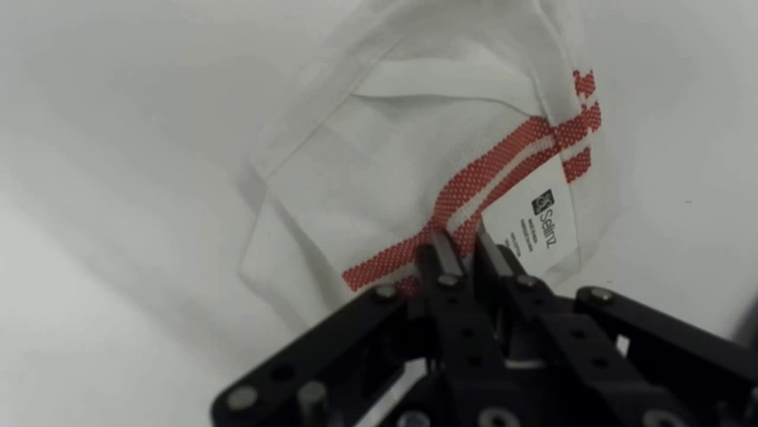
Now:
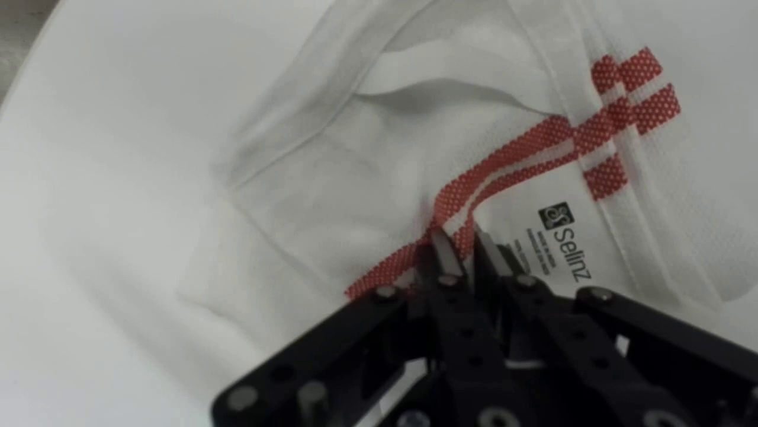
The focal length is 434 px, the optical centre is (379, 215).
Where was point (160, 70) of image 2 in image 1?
out of view
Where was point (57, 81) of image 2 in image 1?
out of view
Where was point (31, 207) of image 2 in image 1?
out of view
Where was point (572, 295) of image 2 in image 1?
moved
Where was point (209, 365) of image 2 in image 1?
[17, 298]
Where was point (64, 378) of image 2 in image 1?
out of view
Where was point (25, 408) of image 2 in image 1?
out of view
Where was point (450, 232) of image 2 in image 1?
moved
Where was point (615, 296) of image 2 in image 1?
on the gripper
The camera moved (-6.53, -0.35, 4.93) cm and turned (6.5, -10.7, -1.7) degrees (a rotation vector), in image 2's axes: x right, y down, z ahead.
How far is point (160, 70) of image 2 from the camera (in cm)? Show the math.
Same point in image 1: out of view, so can't triangulate
Depth by eye: about 17.7 cm
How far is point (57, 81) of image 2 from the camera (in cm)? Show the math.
Same point in image 1: out of view, so can't triangulate
Depth by eye: about 18.4 cm
